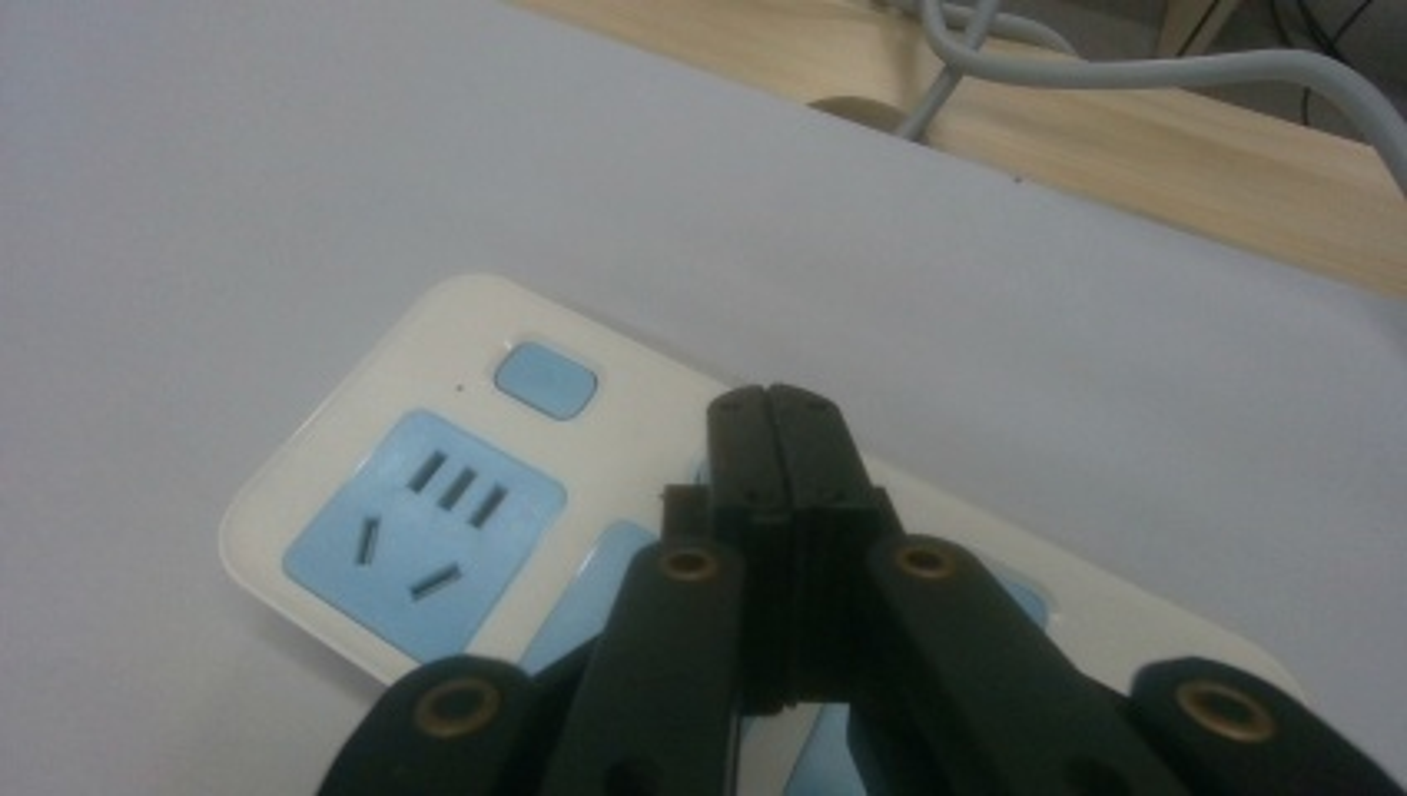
[request] The spot occupied by the blue switch at pixel <549, 379> is where the power strip at pixel <340, 452> needs to end up; what move in the camera's left/right, up/down and forward/back directions gets it there?
[reply] 3.4 cm right / 1.3 cm up / 0.9 cm forward
[request] Considering the gripper fingers open to 2.8 cm, is the blue switch too wide to fit between them?
[reply] nope
